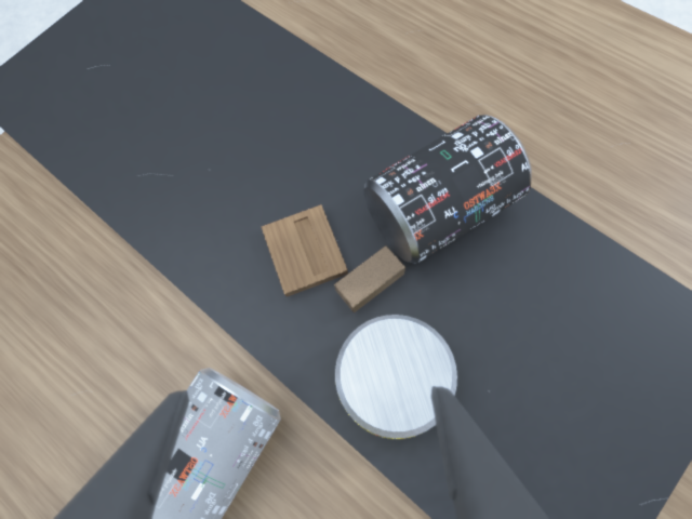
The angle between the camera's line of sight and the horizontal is 69°.
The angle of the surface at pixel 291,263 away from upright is 90°.
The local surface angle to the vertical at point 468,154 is 89°.
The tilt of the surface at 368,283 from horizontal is 0°.
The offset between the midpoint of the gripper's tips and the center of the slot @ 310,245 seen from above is 14.8 centimetres.
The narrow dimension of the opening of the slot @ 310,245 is 1.3 centimetres.
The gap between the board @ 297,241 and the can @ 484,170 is 3.5 centimetres.
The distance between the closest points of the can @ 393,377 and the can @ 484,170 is 4.2 centimetres.
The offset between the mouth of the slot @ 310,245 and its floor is 0.4 centimetres.
